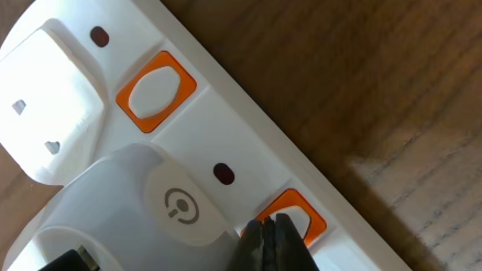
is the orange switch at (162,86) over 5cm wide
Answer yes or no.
No
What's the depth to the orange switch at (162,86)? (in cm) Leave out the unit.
10
